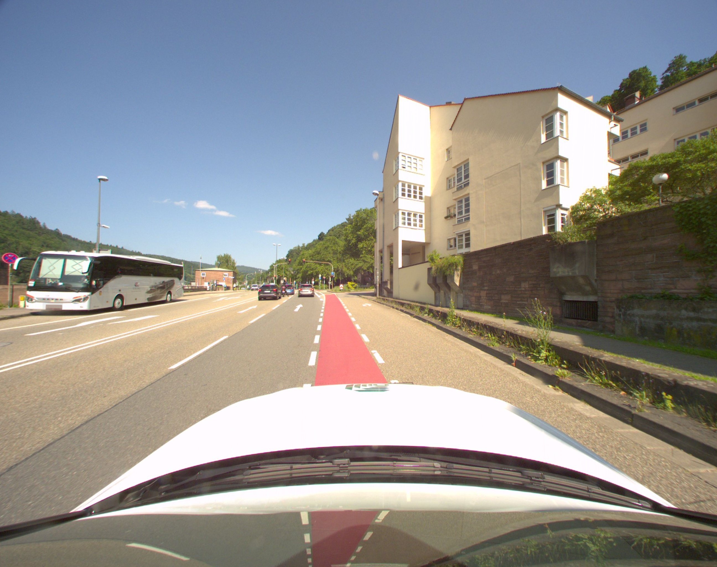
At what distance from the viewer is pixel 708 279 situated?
5647mm

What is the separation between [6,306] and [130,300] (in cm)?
548

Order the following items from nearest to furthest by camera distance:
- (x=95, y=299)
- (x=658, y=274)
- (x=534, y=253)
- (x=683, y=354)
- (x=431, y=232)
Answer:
(x=683, y=354)
(x=658, y=274)
(x=534, y=253)
(x=95, y=299)
(x=431, y=232)

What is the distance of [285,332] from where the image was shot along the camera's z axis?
8727mm

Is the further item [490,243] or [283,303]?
[283,303]

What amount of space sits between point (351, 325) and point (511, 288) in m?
6.79

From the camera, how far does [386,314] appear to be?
13.4 metres

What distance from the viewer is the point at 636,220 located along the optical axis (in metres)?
6.89

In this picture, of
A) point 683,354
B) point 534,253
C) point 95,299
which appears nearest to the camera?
point 683,354

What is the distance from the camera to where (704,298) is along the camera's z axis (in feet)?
18.4

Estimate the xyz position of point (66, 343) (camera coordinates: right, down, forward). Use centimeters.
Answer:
(-838, 171, 758)

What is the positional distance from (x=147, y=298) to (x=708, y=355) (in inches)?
1062

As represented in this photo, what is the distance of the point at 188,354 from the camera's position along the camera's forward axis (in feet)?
20.2

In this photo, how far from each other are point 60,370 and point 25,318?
13.5 metres

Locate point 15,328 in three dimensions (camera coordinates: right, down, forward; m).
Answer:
(-13.52, 1.78, 10.44)

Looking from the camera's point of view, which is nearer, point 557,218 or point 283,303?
point 557,218

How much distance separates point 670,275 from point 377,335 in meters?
7.18

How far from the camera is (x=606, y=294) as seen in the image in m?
7.55

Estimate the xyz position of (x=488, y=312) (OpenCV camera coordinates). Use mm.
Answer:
(5667, 1386, 12131)

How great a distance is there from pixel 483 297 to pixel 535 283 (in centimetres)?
308

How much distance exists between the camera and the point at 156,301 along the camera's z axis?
70.1ft

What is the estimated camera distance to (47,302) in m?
13.6
